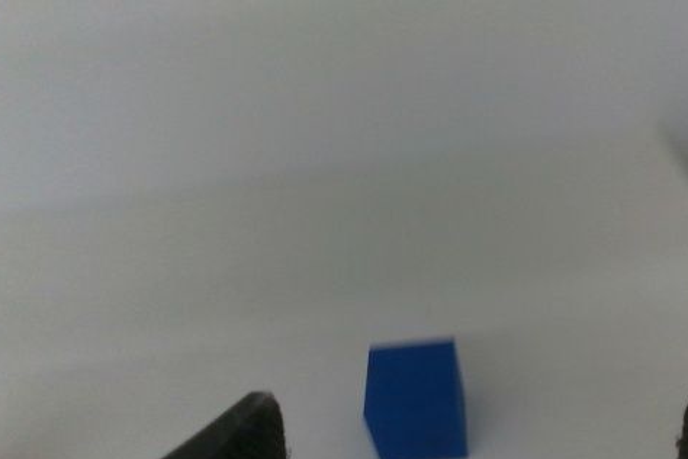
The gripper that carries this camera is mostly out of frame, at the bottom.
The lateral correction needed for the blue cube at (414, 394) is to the left.
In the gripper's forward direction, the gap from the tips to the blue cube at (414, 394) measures 200 mm.
